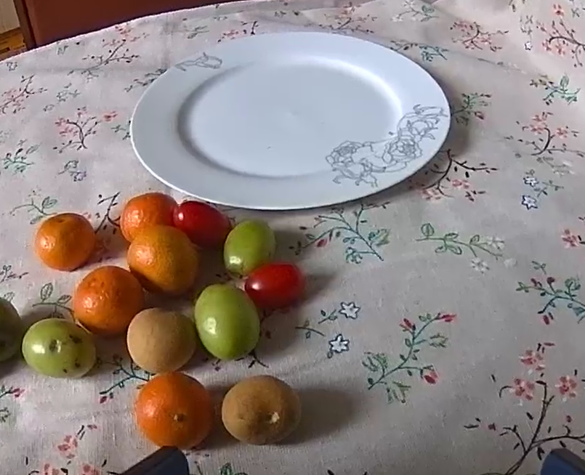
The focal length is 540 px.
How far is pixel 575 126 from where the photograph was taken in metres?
0.355

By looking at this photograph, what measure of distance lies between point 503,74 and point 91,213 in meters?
0.318

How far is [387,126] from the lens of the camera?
1.121ft

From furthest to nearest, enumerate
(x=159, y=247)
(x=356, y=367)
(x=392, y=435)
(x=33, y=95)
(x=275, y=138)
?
(x=33, y=95) > (x=275, y=138) > (x=159, y=247) > (x=356, y=367) > (x=392, y=435)

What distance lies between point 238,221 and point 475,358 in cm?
14.0

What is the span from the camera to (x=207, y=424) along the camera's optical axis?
0.193 m

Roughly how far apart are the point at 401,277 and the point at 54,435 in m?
0.177

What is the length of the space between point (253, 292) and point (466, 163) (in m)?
0.156

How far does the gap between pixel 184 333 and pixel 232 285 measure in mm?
31

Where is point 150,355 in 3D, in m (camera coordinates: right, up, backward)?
(-0.060, -0.047, -0.217)

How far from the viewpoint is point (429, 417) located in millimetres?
204

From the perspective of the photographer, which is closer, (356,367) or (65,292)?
(356,367)

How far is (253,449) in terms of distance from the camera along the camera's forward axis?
7.82 inches

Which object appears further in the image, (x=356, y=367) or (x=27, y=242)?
(x=27, y=242)

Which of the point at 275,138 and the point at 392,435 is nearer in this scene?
the point at 392,435

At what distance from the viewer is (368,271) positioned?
260 millimetres

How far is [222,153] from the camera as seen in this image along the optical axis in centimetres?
32.9

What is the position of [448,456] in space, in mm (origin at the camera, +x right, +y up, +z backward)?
(59, -84, -190)

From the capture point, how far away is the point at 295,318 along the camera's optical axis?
24.4 centimetres

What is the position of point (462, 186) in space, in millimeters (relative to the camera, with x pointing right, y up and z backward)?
(96, 31, -300)

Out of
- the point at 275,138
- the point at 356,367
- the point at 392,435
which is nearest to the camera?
the point at 392,435

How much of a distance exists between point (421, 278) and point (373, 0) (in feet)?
1.102

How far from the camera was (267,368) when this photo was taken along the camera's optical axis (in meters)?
0.226
